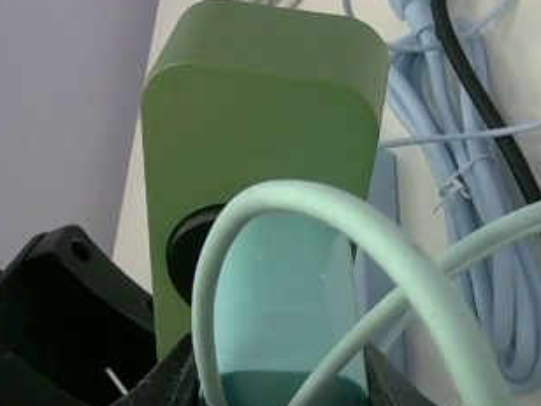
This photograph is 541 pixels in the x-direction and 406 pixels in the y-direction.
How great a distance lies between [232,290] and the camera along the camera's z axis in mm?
131

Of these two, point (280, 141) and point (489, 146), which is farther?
point (489, 146)

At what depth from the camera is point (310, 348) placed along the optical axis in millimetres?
119

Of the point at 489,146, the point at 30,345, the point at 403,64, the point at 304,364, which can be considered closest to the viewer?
the point at 304,364

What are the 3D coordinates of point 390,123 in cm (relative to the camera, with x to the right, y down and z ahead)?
(6.3, -4.1, 36.6)

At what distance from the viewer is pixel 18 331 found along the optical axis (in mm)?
208

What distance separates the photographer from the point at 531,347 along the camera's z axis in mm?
258

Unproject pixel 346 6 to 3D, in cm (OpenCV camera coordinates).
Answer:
(4.4, -11.1, 40.4)

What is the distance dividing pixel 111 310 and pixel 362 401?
0.128m

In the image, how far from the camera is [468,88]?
296 mm

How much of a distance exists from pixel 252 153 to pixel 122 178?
1.916 feet

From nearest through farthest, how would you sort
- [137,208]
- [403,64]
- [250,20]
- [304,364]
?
[304,364]
[250,20]
[403,64]
[137,208]

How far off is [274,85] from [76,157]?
1.893 feet

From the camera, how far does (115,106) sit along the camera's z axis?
677mm

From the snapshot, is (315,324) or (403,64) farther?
(403,64)

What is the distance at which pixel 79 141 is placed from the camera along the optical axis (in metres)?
0.670

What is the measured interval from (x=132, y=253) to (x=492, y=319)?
416 mm

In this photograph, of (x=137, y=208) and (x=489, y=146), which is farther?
(x=137, y=208)

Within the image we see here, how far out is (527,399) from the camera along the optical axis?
280 millimetres

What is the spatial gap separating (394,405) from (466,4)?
0.273 metres

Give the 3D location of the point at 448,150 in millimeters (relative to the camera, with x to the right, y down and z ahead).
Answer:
(78, -23, 304)

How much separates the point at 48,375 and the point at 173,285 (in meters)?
0.078

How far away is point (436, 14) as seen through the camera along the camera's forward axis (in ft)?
1.022
